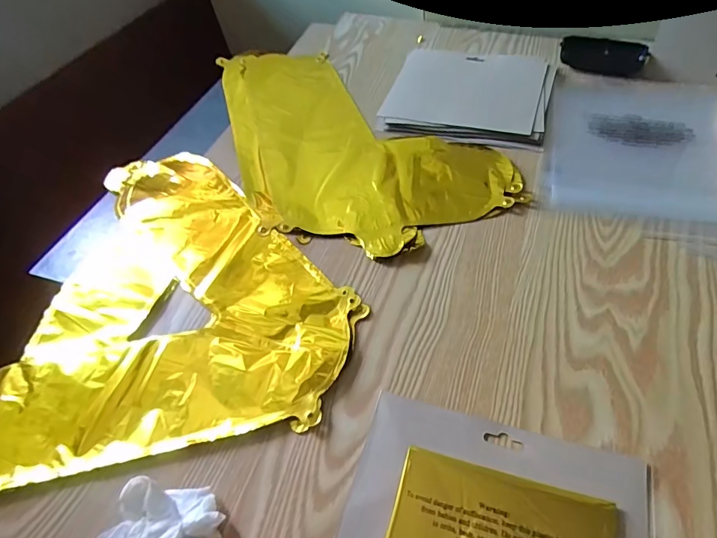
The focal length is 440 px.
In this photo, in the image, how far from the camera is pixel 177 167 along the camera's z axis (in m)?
0.578

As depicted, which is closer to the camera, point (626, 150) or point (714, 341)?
point (714, 341)

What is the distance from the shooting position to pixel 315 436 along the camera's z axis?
1.130 ft

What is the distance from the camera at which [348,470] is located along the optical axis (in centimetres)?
32.4

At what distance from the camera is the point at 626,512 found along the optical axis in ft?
0.906

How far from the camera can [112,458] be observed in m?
0.356

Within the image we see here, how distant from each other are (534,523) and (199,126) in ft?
2.172

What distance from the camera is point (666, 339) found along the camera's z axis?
1.138ft

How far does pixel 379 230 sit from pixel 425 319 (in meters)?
0.115

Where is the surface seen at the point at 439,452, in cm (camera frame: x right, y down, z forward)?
(5.9, 13.3, 31.8)

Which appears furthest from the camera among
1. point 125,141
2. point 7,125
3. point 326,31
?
point 125,141

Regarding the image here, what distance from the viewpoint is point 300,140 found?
1.904 ft

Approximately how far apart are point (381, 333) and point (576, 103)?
41.5 cm

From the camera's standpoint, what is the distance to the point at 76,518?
1.098 feet

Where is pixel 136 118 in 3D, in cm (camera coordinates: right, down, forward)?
(-56.3, -38.7, 119.3)

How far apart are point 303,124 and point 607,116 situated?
392 mm

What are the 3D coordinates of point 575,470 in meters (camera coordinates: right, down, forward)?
(0.152, 0.140, 0.298)

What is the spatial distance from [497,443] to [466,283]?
14.7 cm

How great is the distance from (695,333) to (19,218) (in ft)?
3.771

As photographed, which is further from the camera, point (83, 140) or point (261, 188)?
point (83, 140)

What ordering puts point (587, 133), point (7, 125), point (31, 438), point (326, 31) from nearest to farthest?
point (31, 438), point (587, 133), point (326, 31), point (7, 125)

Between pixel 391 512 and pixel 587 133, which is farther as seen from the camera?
pixel 587 133

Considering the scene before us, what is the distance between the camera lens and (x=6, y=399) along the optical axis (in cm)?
39.2
